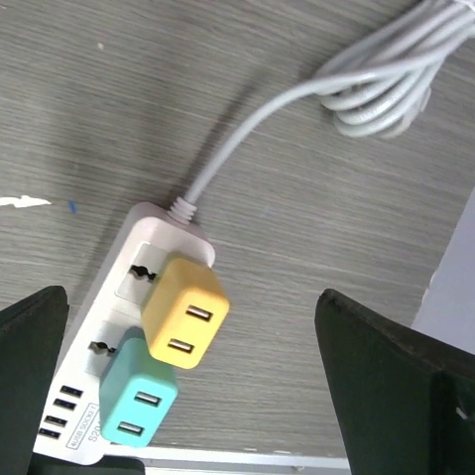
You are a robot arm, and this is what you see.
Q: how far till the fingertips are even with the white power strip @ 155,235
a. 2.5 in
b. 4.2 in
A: a
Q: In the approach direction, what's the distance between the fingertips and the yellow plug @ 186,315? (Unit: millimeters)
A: 15 mm.
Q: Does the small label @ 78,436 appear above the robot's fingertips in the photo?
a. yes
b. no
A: b
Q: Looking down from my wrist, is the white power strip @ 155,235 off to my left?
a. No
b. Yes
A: b
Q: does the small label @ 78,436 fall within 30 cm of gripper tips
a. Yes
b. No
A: a
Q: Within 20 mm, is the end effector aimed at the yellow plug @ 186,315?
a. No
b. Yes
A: a
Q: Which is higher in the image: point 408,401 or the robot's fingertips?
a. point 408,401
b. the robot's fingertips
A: b
